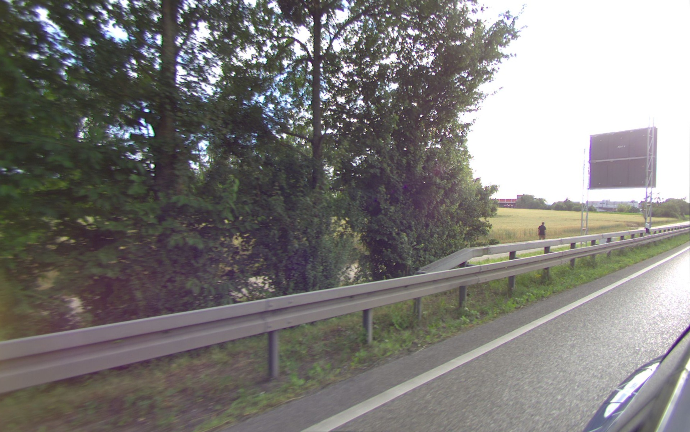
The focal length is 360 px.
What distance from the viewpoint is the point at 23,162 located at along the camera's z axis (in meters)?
4.24

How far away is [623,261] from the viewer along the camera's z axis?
11.7 meters

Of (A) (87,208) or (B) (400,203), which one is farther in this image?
(B) (400,203)

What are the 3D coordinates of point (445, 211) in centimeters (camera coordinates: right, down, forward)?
(265, -1, 895)

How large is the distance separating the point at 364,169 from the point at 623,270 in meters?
7.67

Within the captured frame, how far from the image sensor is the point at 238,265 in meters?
6.25

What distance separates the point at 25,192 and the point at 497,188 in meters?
11.3

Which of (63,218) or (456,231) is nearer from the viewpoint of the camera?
(63,218)

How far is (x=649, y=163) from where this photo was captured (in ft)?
73.2

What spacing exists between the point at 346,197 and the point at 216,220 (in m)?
3.12

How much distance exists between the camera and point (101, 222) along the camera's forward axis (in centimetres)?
518

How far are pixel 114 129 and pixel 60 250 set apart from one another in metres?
1.73

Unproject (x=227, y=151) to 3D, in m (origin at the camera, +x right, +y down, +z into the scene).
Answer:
(-2.09, -1.09, 6.64)

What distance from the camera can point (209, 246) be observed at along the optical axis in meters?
5.15

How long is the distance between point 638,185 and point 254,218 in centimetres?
2614

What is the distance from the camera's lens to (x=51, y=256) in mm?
4733

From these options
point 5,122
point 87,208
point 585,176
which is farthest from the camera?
point 585,176

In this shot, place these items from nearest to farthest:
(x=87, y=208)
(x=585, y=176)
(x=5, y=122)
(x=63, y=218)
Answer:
1. (x=5, y=122)
2. (x=63, y=218)
3. (x=87, y=208)
4. (x=585, y=176)

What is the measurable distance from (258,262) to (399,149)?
4227 millimetres

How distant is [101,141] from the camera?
4.63 meters

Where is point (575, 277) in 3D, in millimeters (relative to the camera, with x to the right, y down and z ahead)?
(5414, 1449, 8227)

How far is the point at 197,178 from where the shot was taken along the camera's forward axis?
6429mm

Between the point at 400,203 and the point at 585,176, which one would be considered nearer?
the point at 400,203
